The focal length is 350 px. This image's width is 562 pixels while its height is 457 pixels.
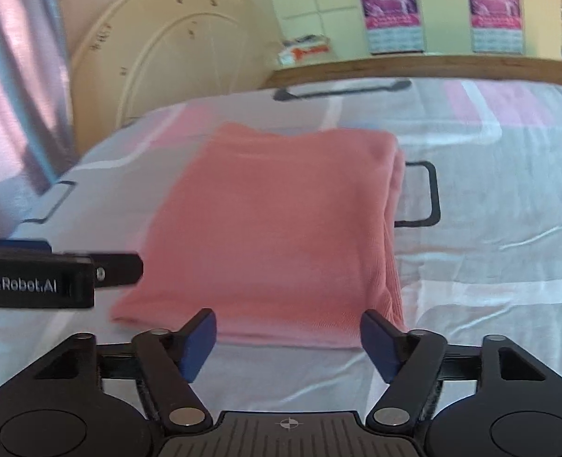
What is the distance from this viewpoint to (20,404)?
49 millimetres

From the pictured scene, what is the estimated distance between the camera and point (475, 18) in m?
1.76

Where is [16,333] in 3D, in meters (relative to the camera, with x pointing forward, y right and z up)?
(0.320, -0.327, -0.127)

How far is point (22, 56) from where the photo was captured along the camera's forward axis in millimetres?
528

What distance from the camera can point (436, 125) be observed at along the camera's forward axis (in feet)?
1.38

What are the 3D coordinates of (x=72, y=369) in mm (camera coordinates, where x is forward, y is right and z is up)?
(72, -54, -36)

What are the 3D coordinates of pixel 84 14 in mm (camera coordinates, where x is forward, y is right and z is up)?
(792, -611, 662)

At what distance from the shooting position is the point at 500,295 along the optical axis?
0.736 feet

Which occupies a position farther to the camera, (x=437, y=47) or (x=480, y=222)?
(x=437, y=47)

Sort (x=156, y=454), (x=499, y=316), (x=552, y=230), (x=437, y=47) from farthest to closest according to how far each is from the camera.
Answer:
(x=437, y=47) → (x=552, y=230) → (x=499, y=316) → (x=156, y=454)

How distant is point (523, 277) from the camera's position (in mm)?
228

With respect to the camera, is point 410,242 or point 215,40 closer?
point 410,242

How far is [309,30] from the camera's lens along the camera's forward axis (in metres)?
2.18

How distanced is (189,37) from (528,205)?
135.4cm

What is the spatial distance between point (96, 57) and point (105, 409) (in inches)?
42.37

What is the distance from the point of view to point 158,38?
1.05 m

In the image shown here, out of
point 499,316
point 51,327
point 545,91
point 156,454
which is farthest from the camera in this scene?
point 545,91

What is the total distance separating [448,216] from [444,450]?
290 millimetres

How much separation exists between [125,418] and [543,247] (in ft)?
1.04

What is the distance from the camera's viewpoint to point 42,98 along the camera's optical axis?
0.61m

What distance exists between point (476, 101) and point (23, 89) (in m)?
0.87

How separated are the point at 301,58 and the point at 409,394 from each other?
2.30m

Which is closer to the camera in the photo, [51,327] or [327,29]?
[51,327]
